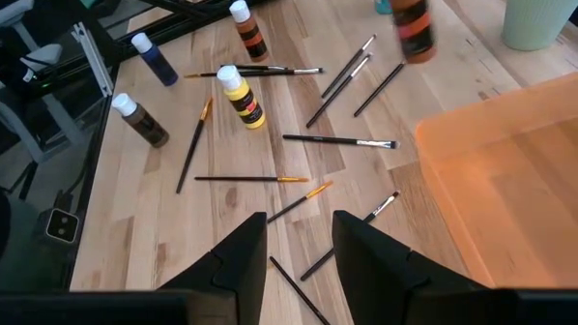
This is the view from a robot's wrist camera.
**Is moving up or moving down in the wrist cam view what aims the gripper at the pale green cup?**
up

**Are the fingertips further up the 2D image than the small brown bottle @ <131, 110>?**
No.

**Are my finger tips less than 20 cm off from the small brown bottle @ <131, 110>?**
No.

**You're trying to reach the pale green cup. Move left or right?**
right

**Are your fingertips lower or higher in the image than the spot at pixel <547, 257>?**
Higher.

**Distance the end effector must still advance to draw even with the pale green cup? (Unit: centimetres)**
28.8

